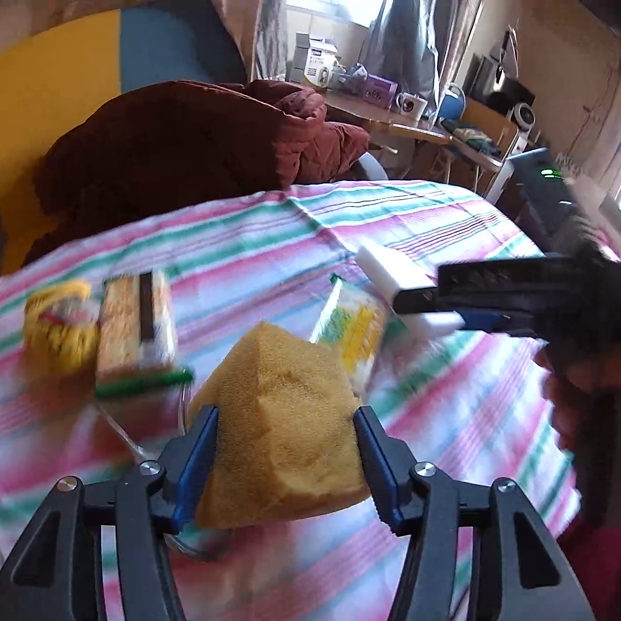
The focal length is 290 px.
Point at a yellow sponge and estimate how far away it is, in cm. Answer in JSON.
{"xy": [283, 420], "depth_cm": 10.0}
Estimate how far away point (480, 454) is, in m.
0.181
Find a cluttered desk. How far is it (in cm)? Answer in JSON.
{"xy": [412, 124], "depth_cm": 77.0}
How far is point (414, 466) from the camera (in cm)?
7.4
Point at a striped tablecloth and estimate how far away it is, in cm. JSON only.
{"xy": [412, 214], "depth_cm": 36.5}
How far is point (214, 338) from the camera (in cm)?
20.5
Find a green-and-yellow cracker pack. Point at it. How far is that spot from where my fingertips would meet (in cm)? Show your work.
Where the fingertips would meet: at (286, 410), depth ≈ 13.1 cm
Green-and-yellow cracker pack: at (349, 330), depth ≈ 20.7 cm
Forward = object depth - fingertip depth = 20.7 - 13.1 = 7.6 cm
Right of the fingertips ≈ 4.5 cm
Down from the fingertips ≈ -3.7 cm
Distance = √(forward² + right² + down²) = √(7.6² + 4.5² + (-3.7)²) = 9.6 cm
